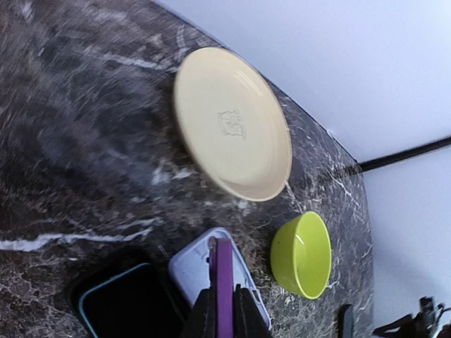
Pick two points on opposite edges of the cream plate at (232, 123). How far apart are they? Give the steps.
Actual span: about 19.3 cm
Opposite edges: (200, 48), (264, 200)
Span in the image = sqrt((264 - 200)^2 + (200 - 48)^2) = 165 px
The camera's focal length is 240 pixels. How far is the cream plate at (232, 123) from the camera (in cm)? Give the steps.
Depth = focal length * actual span / span in the image = 240 * 19.3 / 165 = 28.1 cm
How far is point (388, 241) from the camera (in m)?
0.73
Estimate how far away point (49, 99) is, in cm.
15.6
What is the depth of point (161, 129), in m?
0.23
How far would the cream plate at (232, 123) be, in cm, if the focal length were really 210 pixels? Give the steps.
Depth = focal length * actual span / span in the image = 210 * 19.3 / 165 = 24.6 cm
